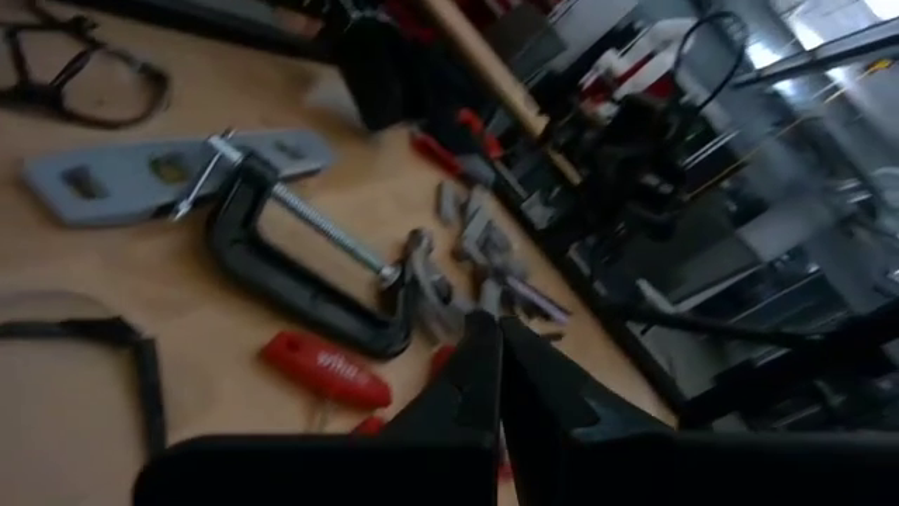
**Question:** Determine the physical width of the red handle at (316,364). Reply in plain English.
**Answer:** In reality, the red handle at (316,364) is 2.5 cm wide.

